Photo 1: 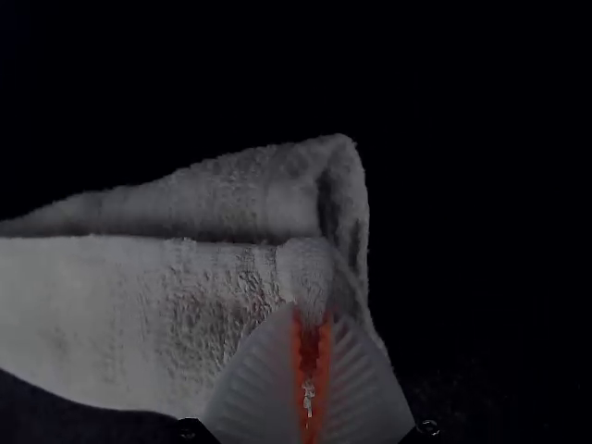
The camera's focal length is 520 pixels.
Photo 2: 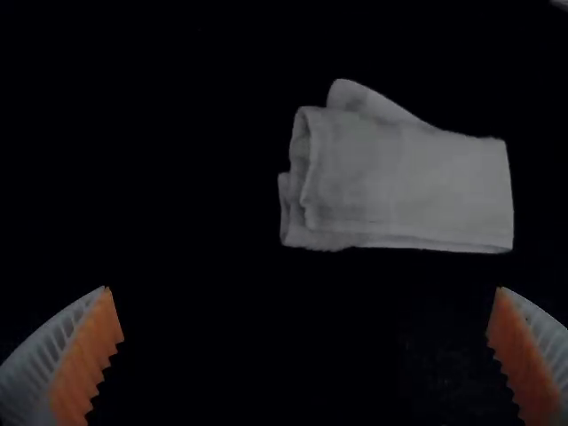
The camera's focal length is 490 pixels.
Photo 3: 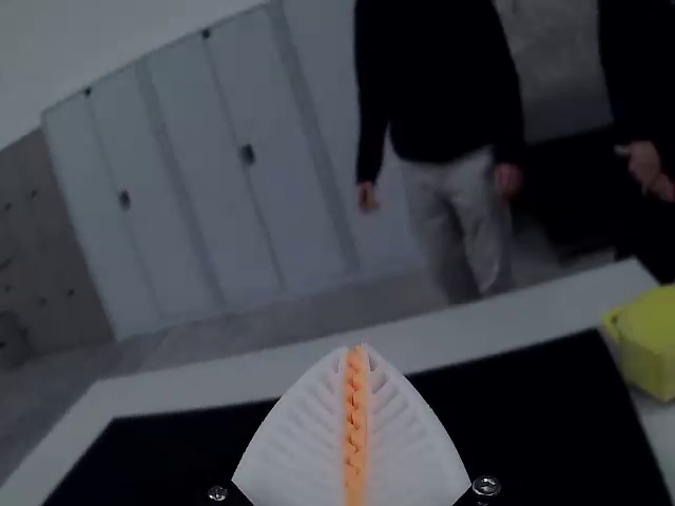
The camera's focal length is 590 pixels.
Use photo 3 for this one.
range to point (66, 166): 3739 millimeters
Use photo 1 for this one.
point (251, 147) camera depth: 176 millimeters
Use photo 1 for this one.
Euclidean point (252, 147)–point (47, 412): 212 millimeters
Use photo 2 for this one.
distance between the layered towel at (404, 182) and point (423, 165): 24 millimeters
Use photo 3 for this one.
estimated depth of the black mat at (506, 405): 817 millimeters
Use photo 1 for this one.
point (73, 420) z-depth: 237 millimeters
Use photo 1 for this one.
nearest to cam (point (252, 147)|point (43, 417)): point (252, 147)
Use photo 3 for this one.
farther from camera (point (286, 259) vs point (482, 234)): point (286, 259)
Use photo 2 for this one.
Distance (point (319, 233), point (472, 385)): 202 millimeters
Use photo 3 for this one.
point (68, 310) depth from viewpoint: 4099 millimeters
